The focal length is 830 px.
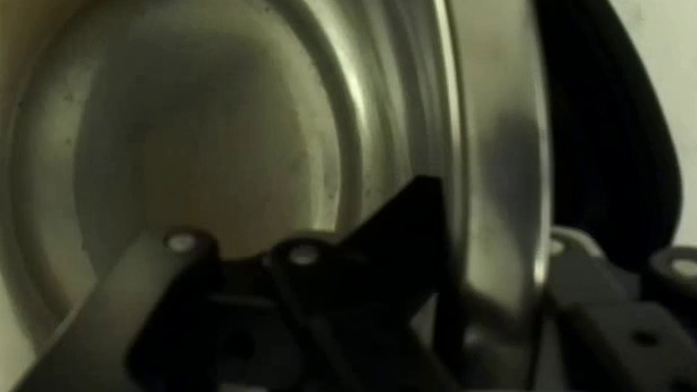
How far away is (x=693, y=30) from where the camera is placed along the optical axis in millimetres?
252

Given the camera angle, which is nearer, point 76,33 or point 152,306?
point 152,306

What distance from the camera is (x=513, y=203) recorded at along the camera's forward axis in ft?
0.376

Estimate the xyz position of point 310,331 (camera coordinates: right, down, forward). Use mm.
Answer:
(-5, 17, 104)

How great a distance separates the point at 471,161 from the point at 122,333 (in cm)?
5.1

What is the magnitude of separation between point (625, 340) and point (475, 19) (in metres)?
0.044

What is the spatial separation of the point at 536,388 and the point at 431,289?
0.019m

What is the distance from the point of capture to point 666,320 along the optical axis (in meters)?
0.106

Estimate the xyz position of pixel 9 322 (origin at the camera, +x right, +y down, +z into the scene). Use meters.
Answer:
(-0.097, 0.036, 0.235)

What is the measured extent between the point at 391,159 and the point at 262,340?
84 millimetres

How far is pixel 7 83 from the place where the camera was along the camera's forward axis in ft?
0.770

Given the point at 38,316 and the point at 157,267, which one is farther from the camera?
the point at 38,316

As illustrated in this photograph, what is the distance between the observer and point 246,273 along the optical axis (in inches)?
4.79

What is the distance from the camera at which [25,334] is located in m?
0.235

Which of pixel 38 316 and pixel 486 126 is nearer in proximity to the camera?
pixel 486 126

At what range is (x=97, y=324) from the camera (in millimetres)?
106

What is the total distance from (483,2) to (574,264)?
0.042 meters

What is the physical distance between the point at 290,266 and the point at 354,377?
1.13 inches

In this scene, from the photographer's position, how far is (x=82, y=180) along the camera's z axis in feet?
0.777

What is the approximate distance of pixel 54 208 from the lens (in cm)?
23.9

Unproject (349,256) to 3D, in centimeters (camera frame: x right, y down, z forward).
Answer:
(0.0, 0.9, 12.7)
